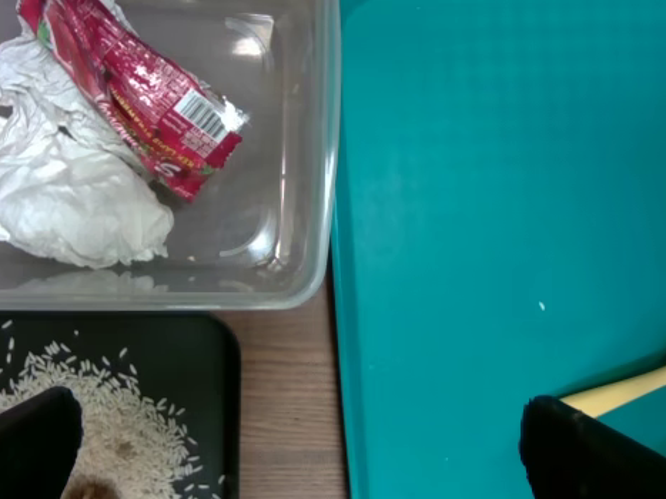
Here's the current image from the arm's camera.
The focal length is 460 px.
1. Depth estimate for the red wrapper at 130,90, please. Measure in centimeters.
Around 23.6 cm
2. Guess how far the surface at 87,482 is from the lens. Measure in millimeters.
Around 270 mm
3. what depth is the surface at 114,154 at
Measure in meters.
Around 0.246 m
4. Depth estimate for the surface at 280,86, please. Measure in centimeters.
Around 29.3 cm
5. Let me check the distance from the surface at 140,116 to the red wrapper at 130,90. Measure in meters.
Around 0.014 m
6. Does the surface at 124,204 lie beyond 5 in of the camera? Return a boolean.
True
